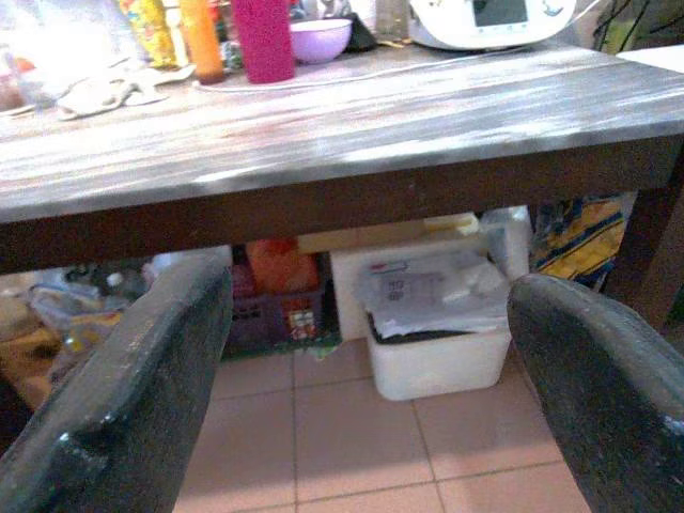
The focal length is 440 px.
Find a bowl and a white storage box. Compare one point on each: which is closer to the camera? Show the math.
Bowl: at (319, 40), depth ≈ 77.8 cm
White storage box: at (462, 362), depth ≈ 94.2 cm
Compare the depths: 77.8 < 94.2
Answer: bowl
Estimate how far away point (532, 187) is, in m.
0.478
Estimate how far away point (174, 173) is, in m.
0.419
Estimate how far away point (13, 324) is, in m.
1.005
